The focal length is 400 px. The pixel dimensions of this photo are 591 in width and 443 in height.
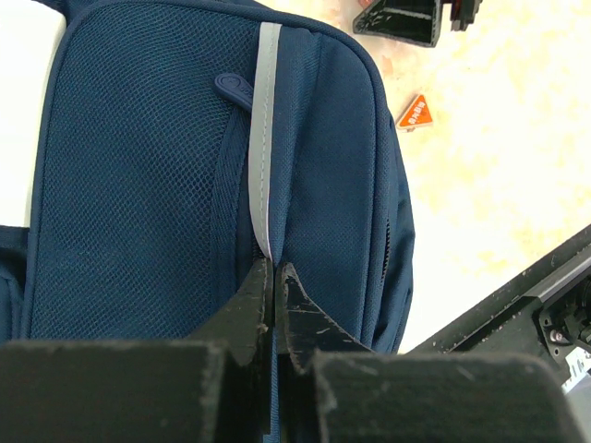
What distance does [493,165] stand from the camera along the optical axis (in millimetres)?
476

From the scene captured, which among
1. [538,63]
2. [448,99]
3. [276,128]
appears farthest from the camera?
[538,63]

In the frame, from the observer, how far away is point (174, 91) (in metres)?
0.181

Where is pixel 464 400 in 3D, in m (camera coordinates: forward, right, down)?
(0.032, 0.013, 0.014)

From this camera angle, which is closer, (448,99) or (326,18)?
(326,18)

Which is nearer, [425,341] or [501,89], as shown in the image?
[425,341]

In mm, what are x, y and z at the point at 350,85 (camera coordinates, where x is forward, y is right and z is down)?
(194, 26, -66)

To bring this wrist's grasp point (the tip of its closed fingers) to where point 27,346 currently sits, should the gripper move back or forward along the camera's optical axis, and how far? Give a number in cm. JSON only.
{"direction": "back", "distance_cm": 11.6}

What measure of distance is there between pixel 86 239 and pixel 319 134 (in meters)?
0.121

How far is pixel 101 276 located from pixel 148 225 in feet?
0.104

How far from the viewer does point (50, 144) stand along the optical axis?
183mm

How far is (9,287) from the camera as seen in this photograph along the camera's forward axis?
0.183 m

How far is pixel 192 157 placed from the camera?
17.7 centimetres

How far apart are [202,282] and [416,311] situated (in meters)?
0.301

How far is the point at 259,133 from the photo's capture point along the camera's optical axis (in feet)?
0.514

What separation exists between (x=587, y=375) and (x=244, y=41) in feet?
1.969

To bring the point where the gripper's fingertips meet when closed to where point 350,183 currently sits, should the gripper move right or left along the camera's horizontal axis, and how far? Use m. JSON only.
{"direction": "right", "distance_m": 0.035}

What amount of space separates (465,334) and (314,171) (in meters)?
0.346

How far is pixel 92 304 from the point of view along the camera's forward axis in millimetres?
176

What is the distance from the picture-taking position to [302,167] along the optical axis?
19.8cm

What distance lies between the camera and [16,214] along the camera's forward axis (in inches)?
7.37

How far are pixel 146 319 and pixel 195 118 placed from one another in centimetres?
9.4

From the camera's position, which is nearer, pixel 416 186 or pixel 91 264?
pixel 91 264

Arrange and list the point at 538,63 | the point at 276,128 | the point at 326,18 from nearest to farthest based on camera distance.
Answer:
the point at 276,128
the point at 326,18
the point at 538,63

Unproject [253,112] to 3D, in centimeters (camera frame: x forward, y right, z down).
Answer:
(15.9, -1.7, -4.4)

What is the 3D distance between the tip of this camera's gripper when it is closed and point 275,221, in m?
0.024

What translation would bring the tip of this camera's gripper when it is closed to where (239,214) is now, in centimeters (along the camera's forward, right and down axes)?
(2.7, -1.7, -2.2)
